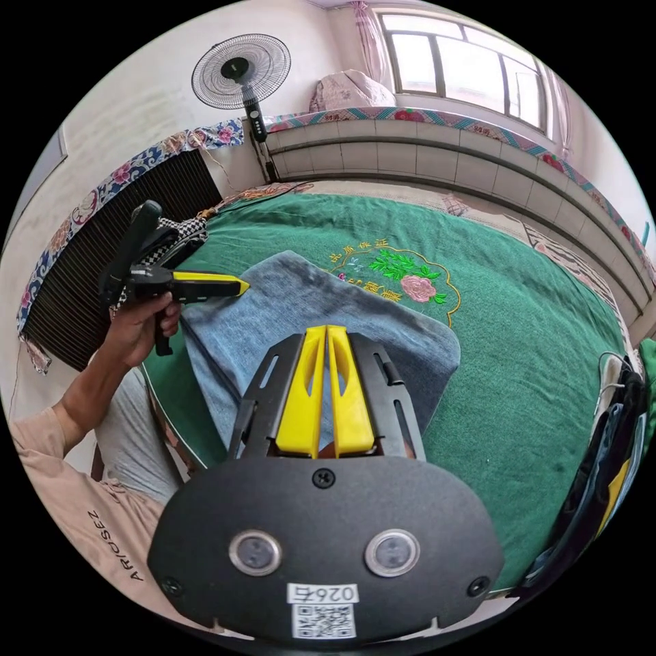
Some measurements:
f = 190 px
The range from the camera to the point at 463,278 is 38.3 centimeters.
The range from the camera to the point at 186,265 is 65.5 centimeters.
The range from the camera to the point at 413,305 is 37.5 centimeters.
